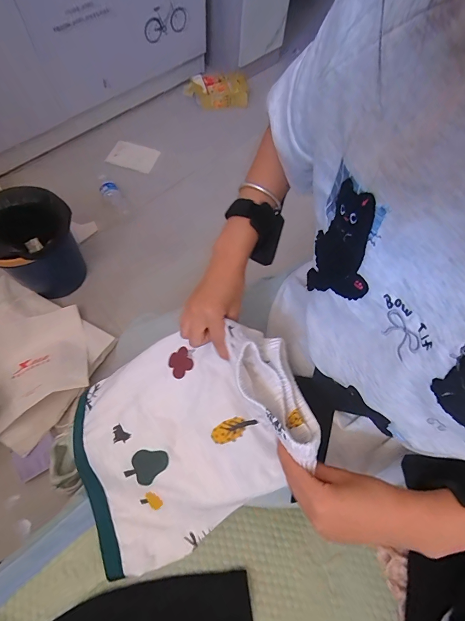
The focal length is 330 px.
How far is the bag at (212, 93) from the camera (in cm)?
158.5
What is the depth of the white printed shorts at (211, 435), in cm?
41.7
